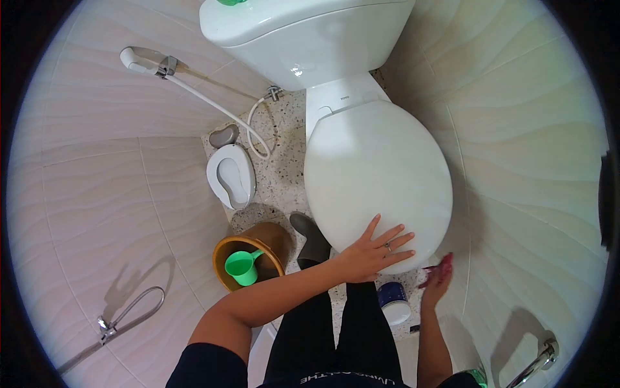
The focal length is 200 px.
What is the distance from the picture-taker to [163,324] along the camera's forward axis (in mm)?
491

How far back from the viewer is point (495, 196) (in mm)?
289

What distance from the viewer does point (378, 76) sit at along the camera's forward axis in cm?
78.5

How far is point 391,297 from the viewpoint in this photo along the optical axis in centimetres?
89.8

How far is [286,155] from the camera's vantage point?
0.966 meters

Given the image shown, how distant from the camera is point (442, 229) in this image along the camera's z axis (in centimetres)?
36.8

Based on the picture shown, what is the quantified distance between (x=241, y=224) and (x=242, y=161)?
0.365 m

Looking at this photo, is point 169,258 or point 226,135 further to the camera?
point 226,135

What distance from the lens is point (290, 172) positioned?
977 mm

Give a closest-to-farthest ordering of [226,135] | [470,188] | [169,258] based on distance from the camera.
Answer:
[470,188], [169,258], [226,135]

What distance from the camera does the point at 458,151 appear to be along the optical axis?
1.323 feet

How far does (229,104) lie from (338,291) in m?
1.145

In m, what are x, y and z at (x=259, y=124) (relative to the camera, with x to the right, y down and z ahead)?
(-0.263, -0.389, 0.933)

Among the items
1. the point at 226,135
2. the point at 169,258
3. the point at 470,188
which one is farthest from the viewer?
the point at 226,135

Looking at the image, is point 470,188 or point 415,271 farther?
point 415,271

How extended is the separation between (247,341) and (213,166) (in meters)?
0.961

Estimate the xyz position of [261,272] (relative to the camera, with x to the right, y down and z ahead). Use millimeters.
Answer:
(-249, 357, 926)

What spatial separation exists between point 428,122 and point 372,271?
50.4 cm

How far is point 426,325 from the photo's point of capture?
35.7cm

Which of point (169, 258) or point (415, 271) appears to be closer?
point (169, 258)

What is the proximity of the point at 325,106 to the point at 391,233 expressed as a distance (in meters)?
0.386

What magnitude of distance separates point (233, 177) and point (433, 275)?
98.2 centimetres

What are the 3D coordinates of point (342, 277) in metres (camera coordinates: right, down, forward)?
(0.057, 0.143, 0.348)
